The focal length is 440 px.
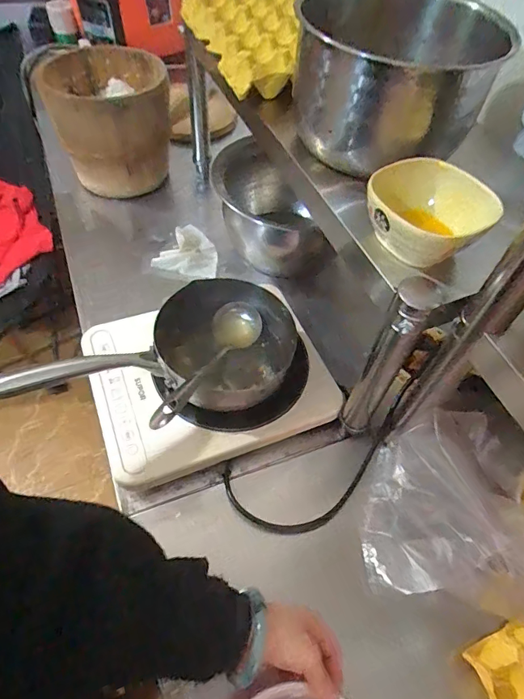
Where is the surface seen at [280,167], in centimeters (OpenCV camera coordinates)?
(3.3, -32.9, 79.2)

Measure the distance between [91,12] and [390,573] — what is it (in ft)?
4.372

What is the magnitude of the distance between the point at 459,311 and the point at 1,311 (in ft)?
3.875

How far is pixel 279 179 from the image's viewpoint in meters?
0.810

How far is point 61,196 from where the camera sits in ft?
2.757

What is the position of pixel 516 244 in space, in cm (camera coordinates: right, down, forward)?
(19.0, -7.8, 32.6)

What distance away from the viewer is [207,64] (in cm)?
79.7

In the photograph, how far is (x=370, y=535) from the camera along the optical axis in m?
0.514

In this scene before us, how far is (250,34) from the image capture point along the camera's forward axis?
0.616m

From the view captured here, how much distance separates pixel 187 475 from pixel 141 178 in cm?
61.2

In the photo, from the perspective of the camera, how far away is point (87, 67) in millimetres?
800

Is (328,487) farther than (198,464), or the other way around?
(328,487)

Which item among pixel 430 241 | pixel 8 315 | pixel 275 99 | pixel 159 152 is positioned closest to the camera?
pixel 430 241

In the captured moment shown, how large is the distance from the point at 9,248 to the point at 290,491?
1083 millimetres

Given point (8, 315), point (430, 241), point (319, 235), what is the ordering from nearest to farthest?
point (430, 241) → point (319, 235) → point (8, 315)

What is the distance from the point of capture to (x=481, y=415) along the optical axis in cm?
50.0

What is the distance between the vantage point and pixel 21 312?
1.182 meters

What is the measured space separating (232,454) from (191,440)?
54mm

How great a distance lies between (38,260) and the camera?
119.7cm

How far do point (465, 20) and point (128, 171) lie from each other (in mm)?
616

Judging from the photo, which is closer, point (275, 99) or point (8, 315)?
point (275, 99)

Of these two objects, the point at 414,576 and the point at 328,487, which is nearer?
the point at 414,576

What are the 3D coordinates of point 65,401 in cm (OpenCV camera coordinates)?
(-59.5, 15.7, 132.5)
